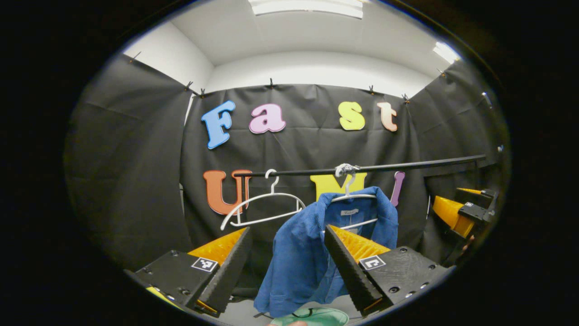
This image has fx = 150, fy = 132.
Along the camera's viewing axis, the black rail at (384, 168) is 12 inches out.
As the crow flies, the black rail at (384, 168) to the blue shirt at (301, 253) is 12 inches.
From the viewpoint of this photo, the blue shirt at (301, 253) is 11 inches away.
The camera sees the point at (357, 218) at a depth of 14 inches.
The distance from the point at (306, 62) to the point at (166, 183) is 82 inches.
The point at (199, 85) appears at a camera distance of 53 inches.
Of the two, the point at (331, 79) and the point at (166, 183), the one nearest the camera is the point at (166, 183).
